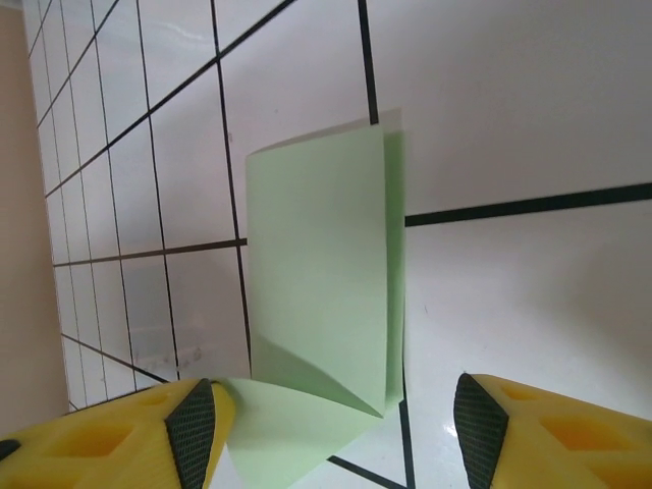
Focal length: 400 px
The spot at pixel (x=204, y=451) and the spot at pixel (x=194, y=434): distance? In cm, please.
Close to 0.8 cm.
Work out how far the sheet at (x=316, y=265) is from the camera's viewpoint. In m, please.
Around 0.174 m.
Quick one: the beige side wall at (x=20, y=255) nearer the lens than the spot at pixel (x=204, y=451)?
nope
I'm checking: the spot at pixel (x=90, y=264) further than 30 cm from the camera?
yep
